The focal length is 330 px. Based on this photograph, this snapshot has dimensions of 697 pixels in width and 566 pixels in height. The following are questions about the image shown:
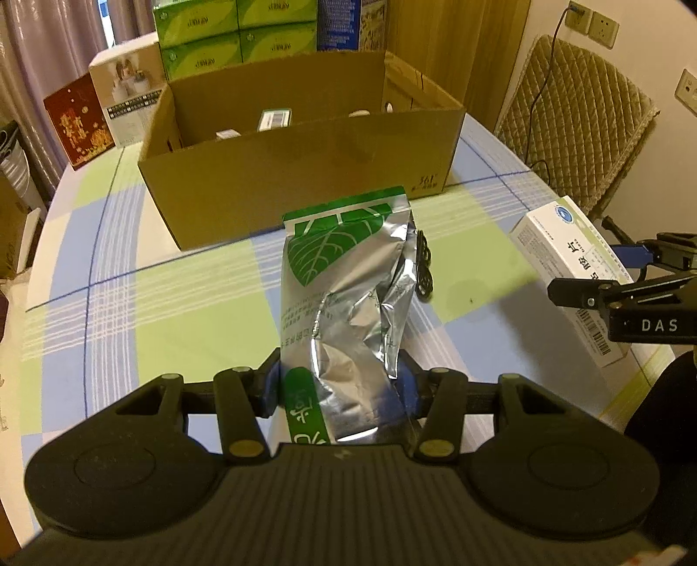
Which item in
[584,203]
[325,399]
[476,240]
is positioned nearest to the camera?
[325,399]

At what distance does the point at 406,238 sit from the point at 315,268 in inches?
1.71

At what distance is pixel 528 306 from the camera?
316mm

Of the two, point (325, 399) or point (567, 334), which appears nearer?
point (325, 399)

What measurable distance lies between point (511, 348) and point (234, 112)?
18.98 inches

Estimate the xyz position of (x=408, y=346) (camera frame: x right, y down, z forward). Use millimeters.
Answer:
(61, 65, 290)

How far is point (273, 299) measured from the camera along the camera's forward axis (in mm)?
317

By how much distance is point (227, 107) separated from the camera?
418 millimetres

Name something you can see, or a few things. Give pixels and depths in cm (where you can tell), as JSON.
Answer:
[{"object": "quilted chair", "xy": [575, 126], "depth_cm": 65.3}, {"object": "black cable", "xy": [425, 270]}, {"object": "open cardboard box", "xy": [301, 166], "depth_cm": 30.5}]

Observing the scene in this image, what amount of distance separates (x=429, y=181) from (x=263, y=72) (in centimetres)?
28.1

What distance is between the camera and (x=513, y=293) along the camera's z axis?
32.6cm

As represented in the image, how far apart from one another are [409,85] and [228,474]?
463 mm

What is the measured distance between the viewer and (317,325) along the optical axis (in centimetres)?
12.5

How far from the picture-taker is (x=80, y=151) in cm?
42.4

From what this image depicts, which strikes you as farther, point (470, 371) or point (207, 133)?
point (207, 133)

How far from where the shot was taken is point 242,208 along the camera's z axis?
32.6 cm

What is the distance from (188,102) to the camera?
38.5 centimetres

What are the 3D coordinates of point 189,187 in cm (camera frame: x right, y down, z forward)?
(-14.7, -8.5, 28.0)
